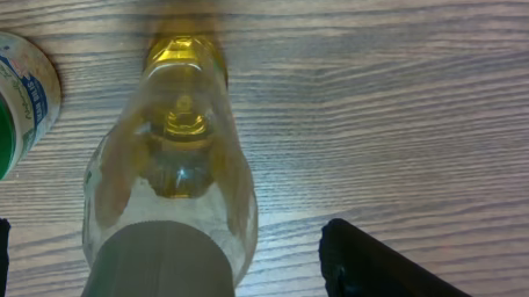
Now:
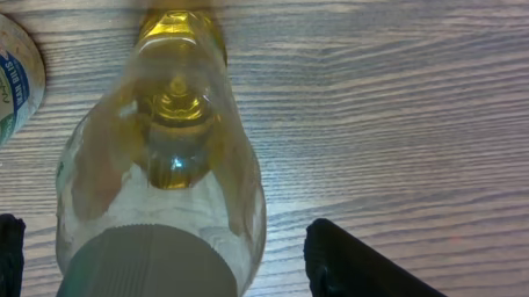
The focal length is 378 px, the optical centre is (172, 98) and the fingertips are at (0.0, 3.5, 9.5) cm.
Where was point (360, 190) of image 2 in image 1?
[354, 201]
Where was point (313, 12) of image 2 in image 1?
[307, 36]
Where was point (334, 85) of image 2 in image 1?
[328, 102]
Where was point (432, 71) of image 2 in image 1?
[418, 89]
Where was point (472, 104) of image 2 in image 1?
[457, 121]
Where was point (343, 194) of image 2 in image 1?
[339, 204]
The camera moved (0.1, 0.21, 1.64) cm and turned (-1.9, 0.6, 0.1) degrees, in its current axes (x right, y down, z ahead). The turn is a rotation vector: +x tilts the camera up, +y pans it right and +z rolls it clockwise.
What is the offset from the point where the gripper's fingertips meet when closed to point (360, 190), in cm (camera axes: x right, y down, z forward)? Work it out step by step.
Same point in image 1: (354, 201)
Lens distortion: small
Corrected for the turn = (354, 201) rotated by (1.9, -0.6, -0.1) degrees = (348, 187)
Disparity in x = 348 − 360 = -12 px
Pixels from centre = 348 − 172 = 176 px
Depth = (focal length × move right − pixels from centre × move ahead) / disparity = (378 × 0.1 − 176 × 1.64) / (-12) = (37.8 − 288.64) / (-12) = -250.84 / (-12) = 20.9 cm
Right of the camera ≈ 10.5 cm
Down from the camera ≈ 5.2 cm
Offset = (right, down, depth) − fingertips = (10.5, 5.2, 20.9) − (0.0, 3.5, 9.5) = (10.5, 1.7, 11.4) cm
Is that point where the fingertips would close? no
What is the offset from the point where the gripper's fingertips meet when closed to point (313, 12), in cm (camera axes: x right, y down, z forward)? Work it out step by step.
Same point in image 1: (307, 36)
Lens distortion: small
Corrected for the turn = (307, 36) rotated by (1.9, -0.6, -0.1) degrees = (303, 23)
Disparity in y = 23 − 12 = 11 px
Pixels from centre = 23 − 98 = -75 px
Depth = (focal length × move down − pixels from centre × move ahead) / disparity = (378 × 0.21 − (-75) × 1.64) / 11 = (79.38 − (-123)) / 11 = 202.38 / 11 = 18.4 cm
Right of the camera = (x − centre x) × depth / focal length = (313 − 172) × 18.4 / 378 = 6.9 cm
Down from the camera = (y − centre y) × depth / focal length = (12 − 98) × 18.4 / 378 = -4.2 cm
Offset = (right, down, depth) − fingertips = (6.9, -4.2, 18.4) − (0.0, 3.5, 9.5) = (6.9, -7.7, 8.9) cm
Is that point where the fingertips would close? no
